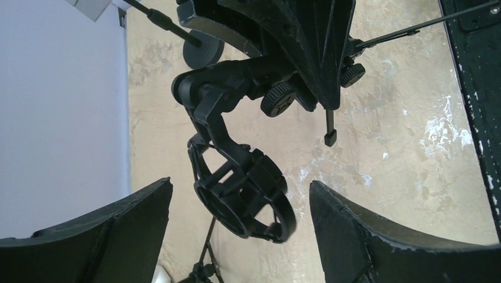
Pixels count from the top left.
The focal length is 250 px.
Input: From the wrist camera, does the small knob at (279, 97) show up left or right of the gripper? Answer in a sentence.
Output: Measured against the claw, the small knob at (279, 97) lies right.
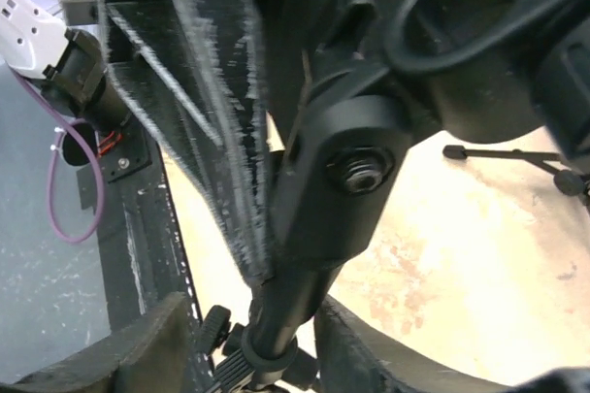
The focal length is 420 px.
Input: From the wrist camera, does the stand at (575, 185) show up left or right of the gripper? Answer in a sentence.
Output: Measured against the claw, the stand at (575, 185) lies right.
